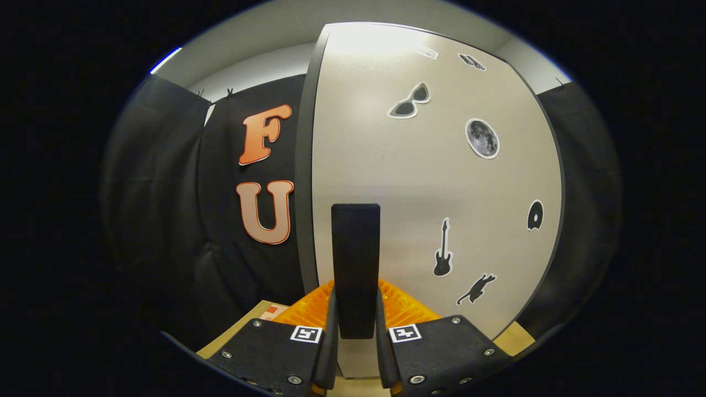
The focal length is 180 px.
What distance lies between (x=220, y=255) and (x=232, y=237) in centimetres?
14.6

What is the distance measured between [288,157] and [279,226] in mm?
350

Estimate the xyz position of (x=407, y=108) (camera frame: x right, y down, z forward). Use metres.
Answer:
(0.049, -0.110, 0.150)

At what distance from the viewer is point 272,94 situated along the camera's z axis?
29.23 inches

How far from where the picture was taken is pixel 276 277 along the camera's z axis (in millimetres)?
758

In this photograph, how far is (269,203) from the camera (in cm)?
74.1

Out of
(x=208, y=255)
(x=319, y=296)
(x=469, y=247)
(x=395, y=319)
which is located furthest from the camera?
(x=208, y=255)

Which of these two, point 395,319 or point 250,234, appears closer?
point 395,319

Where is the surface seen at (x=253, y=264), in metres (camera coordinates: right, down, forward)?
(-0.528, 0.345, 0.762)

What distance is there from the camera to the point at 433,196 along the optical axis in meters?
0.154

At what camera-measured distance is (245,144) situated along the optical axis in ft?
2.455

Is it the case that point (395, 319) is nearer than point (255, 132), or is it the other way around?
point (395, 319)

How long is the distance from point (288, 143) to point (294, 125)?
0.102 m

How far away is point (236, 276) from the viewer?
29.14 inches

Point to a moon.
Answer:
[482, 138]

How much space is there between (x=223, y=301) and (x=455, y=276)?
112.4 centimetres

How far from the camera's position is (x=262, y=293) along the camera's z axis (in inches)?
29.95

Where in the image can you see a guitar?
[443, 250]

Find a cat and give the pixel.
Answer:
(476, 289)

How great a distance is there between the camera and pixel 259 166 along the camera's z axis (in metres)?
0.744
